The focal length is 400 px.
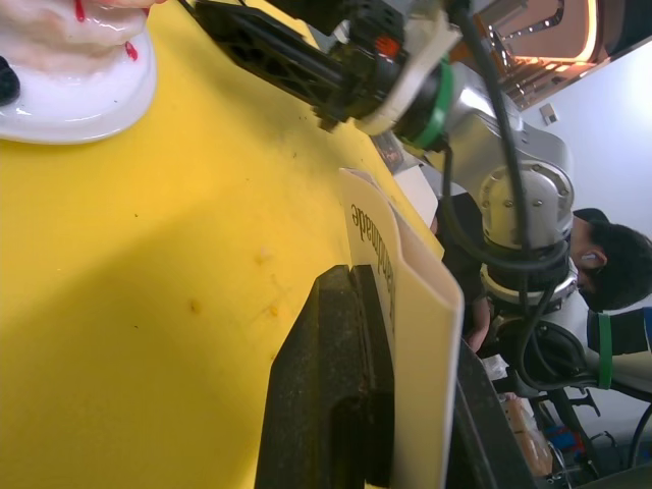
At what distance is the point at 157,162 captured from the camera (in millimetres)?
164

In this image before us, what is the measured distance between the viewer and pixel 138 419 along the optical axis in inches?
4.47

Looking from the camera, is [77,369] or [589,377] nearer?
[77,369]

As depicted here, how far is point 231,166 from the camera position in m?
0.202

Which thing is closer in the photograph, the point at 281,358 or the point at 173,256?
the point at 281,358

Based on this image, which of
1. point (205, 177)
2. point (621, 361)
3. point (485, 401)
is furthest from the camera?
point (621, 361)

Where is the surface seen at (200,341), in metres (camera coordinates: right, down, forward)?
(-0.045, 0.034, 0.142)

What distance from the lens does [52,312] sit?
10.8cm

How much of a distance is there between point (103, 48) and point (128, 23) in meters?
0.012

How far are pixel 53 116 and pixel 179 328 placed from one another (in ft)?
0.254

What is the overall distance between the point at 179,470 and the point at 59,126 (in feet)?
0.361

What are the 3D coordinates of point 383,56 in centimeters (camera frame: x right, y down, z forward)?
(2.7, -9.2, 19.5)

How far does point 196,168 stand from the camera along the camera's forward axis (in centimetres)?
18.0

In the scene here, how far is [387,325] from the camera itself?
2.59 inches

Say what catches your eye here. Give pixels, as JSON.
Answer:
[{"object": "box", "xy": [418, 337]}]

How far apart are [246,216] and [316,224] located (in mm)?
62

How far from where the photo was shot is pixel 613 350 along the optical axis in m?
0.304

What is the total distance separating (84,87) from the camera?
0.133 metres
